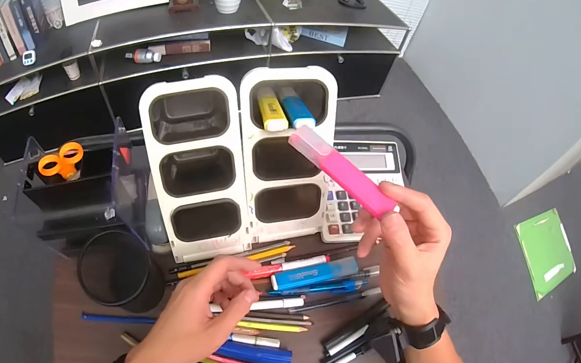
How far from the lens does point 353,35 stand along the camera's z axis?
1421 mm

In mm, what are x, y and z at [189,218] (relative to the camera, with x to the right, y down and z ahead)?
(-121, 46, 352)

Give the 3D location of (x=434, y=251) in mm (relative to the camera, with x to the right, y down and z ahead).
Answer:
(142, 68, 270)

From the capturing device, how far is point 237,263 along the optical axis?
0.32 metres

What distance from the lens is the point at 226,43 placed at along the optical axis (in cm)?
121.4

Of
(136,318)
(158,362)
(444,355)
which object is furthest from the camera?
(136,318)

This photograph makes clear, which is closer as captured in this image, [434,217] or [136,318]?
[434,217]

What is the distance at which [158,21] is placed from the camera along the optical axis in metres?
1.05

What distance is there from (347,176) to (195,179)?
7.30 inches

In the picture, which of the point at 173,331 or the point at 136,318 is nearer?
the point at 173,331

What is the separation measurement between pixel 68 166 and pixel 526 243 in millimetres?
2055

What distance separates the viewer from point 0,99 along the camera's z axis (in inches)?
33.13

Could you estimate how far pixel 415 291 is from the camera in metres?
0.27

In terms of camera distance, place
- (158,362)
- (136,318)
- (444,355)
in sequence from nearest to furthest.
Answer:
(158,362)
(444,355)
(136,318)

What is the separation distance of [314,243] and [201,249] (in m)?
0.16

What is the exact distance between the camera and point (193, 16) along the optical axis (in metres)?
1.09

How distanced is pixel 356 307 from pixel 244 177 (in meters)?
0.24

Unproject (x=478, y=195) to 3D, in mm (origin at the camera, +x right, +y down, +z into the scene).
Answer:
(1096, 81, 1518)

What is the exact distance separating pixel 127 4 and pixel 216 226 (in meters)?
1.19

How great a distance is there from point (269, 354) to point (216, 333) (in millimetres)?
93

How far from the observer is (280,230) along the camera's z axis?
411 millimetres

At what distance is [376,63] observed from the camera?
1.52 meters
